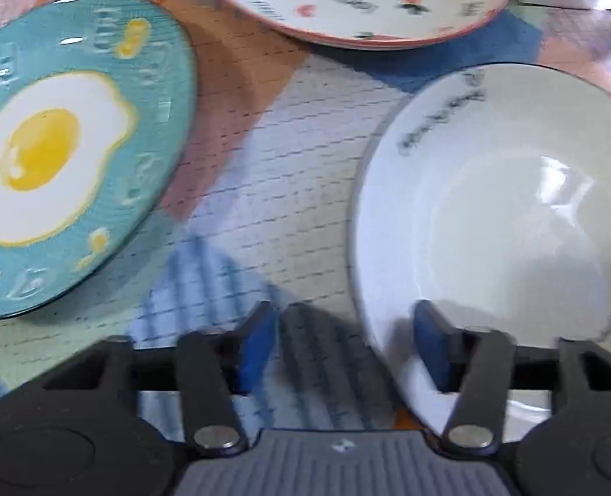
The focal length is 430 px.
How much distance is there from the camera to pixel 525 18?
245mm

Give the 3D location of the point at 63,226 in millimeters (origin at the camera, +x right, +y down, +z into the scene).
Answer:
(-118, -8, 187)

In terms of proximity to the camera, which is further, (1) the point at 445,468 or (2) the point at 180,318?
(2) the point at 180,318

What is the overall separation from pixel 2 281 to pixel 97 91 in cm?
11.6

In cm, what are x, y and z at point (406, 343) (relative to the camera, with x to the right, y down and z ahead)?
(3.6, 3.5, 15.2)

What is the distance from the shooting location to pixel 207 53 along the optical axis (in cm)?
23.1

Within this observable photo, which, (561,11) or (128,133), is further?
(561,11)

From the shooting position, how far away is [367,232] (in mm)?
162

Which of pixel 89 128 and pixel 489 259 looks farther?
pixel 89 128

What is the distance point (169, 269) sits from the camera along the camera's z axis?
0.618ft

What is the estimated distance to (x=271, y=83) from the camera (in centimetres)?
22.3

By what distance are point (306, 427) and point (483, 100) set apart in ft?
0.565

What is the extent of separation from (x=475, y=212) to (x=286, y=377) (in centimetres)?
11.3

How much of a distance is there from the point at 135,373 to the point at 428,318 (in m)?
0.083

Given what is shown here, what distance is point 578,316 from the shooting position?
171 millimetres

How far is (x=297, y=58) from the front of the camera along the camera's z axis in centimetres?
22.8

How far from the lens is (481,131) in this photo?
0.195 m
